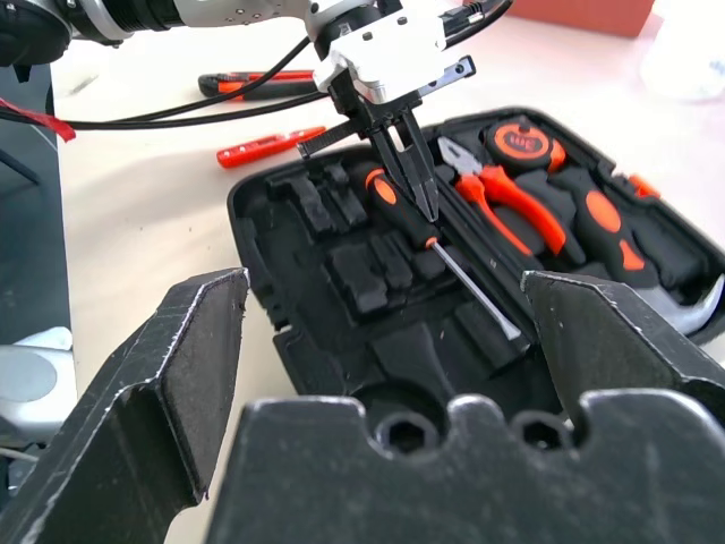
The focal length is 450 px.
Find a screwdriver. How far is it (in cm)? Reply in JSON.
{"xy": [391, 203], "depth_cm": 32.1}
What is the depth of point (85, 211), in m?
0.349
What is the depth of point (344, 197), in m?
0.335
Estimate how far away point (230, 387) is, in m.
0.088
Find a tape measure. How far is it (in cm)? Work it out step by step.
Pixel: (517, 144)
Edges: (492, 127), (553, 170)
Size in the image = √((553 - 492)² + (170 - 127)²) = 75 px
Physical size ≈ 6.3 cm
Depth = focal length · physical size / size in the image = 450 · 6.3 / 75 = 37.8 cm
